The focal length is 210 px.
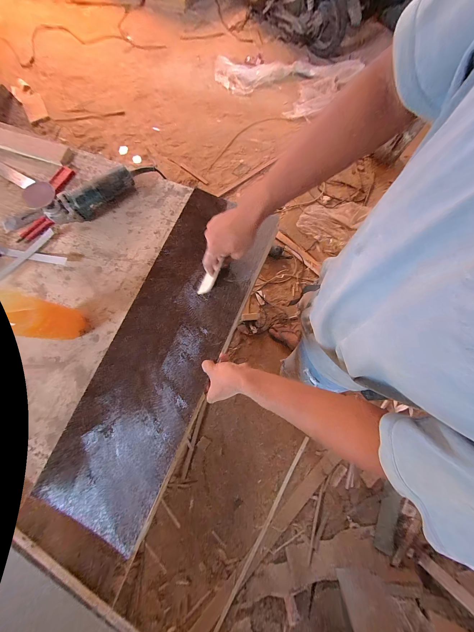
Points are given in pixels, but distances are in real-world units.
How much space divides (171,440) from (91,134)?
8.198ft

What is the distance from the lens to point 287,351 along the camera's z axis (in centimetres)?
129.4

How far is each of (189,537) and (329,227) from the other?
2.150 meters

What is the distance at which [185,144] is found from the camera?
65.49 inches

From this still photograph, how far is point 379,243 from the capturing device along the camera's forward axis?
246 millimetres

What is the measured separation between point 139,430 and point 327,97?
8.898ft

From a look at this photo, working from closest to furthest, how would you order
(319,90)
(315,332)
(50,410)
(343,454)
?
(343,454) < (315,332) < (50,410) < (319,90)

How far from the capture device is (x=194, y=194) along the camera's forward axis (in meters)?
0.557

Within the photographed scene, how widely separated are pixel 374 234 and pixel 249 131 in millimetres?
2033

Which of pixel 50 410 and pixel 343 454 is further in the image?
pixel 50 410

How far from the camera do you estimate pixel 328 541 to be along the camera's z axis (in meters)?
1.093

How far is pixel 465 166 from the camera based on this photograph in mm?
155

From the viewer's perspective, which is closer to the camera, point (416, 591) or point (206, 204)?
point (206, 204)

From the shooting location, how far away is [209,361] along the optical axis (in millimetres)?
439

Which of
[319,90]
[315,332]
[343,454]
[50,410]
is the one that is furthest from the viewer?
[319,90]

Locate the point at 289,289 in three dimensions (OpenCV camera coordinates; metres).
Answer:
(0.348, -0.172, 1.403)

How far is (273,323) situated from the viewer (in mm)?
1346

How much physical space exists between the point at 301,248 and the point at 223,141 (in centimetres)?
109.6

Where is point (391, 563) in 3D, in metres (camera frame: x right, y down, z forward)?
(0.738, 1.182, 1.013)

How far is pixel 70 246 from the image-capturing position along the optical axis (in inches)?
24.13

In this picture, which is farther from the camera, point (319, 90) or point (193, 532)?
point (319, 90)

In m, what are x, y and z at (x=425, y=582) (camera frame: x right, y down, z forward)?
(0.894, 1.262, 1.004)

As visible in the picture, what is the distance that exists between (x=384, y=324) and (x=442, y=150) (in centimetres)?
16.5
